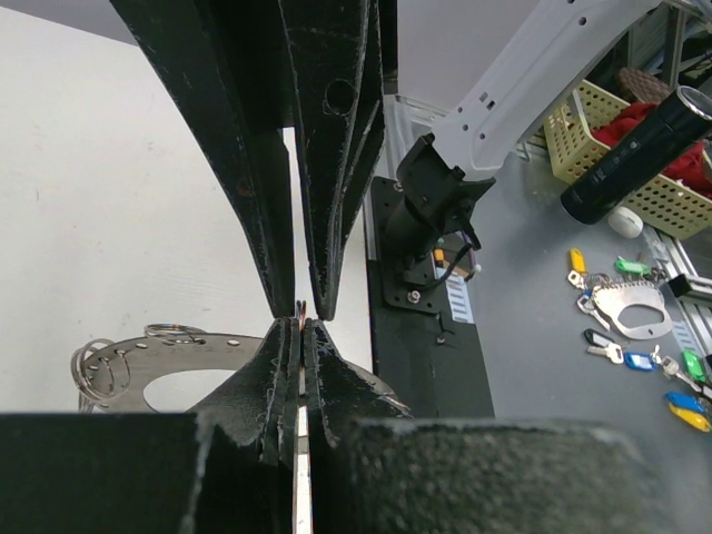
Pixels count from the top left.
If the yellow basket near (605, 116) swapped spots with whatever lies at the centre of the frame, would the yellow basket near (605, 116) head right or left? left
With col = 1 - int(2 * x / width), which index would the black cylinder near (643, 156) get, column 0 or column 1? column 0
